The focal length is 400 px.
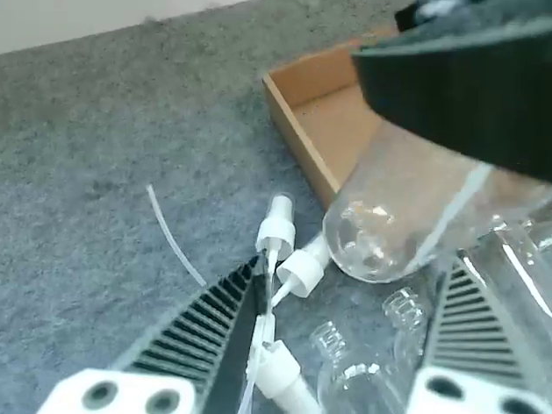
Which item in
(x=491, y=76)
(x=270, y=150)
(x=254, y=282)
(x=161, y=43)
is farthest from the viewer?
(x=161, y=43)

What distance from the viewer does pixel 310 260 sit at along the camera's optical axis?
0.731 feet

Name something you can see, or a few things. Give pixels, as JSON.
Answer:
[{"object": "clear bottle", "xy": [392, 228]}]

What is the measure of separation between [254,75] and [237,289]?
10.50 inches

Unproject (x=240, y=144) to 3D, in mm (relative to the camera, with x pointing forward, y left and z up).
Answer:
(300, 27, 48)

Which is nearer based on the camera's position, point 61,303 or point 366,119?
point 61,303

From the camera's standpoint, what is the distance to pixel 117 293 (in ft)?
0.805

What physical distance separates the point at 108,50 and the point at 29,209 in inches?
7.02

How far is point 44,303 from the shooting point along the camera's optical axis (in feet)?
0.811

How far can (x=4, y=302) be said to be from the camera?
250 mm

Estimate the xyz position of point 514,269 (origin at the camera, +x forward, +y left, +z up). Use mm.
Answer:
(224, -135, -35)

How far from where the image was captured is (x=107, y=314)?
0.783 feet

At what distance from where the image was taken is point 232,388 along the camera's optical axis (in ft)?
0.315

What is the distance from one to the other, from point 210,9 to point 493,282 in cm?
35.5

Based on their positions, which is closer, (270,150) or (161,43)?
(270,150)

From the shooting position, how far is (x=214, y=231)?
0.262 m

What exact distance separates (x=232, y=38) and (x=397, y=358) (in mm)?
307

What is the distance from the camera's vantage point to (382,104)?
71 millimetres
